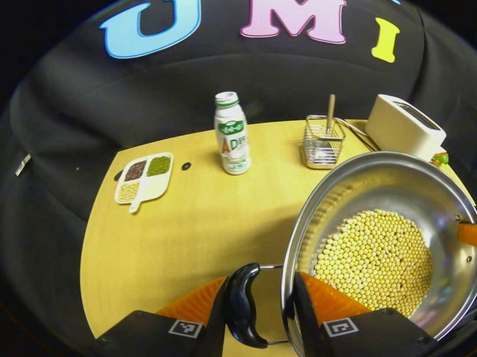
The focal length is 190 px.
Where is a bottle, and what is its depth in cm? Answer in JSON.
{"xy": [232, 133], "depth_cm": 32.4}
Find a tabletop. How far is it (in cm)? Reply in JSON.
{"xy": [190, 225], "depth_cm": 34.7}
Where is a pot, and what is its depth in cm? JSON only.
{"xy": [382, 213], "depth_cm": 20.8}
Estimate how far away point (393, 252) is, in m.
0.18
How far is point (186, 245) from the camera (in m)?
0.32
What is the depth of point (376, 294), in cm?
15.0
